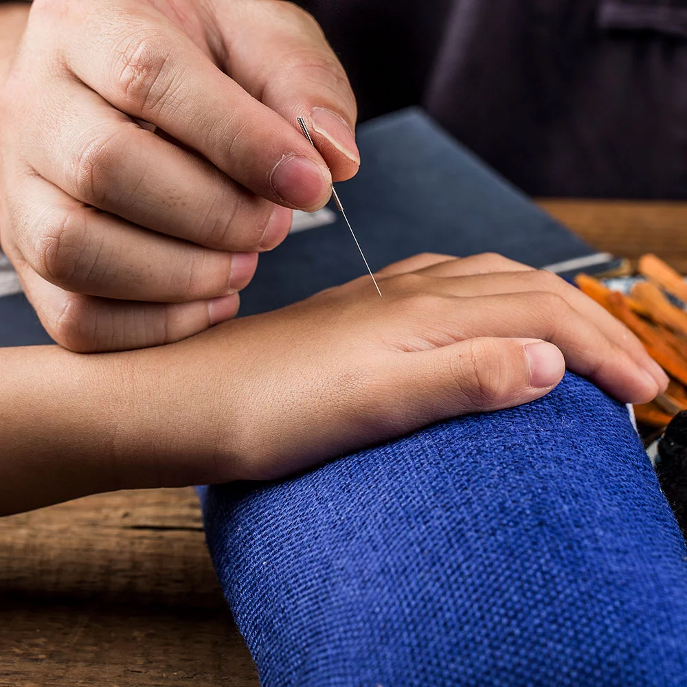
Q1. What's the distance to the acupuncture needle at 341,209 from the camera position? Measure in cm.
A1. about 28cm

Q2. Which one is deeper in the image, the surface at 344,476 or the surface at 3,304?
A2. the surface at 3,304

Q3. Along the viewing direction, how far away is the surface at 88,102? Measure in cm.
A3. about 28cm

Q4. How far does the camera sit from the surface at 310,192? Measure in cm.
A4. about 27cm

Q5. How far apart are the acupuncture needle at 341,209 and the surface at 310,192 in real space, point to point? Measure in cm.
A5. about 1cm

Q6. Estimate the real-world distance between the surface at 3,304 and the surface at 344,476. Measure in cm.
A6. about 19cm

